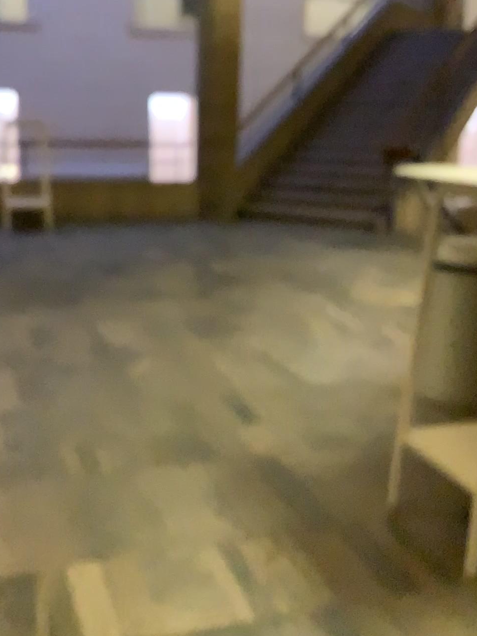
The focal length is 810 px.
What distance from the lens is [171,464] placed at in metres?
3.24

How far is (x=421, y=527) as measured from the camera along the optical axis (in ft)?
9.17

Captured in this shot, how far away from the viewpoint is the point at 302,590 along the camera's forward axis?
7.90 feet

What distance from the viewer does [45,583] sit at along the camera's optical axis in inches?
93.3

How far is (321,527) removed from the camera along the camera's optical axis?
2781 mm

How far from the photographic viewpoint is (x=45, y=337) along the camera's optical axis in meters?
4.77

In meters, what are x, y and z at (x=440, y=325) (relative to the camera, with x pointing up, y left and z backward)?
(-0.04, -0.93, -3.79)

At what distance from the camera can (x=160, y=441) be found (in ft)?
11.3

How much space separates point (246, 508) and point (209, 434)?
2.27 ft

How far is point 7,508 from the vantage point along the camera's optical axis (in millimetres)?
2807

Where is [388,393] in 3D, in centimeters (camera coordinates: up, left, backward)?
(-38, -76, -416)

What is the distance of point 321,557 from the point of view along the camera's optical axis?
2.59 m

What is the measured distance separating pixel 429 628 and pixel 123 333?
9.86 feet

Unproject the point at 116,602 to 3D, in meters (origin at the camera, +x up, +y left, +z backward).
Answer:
(-0.81, 0.35, -2.30)
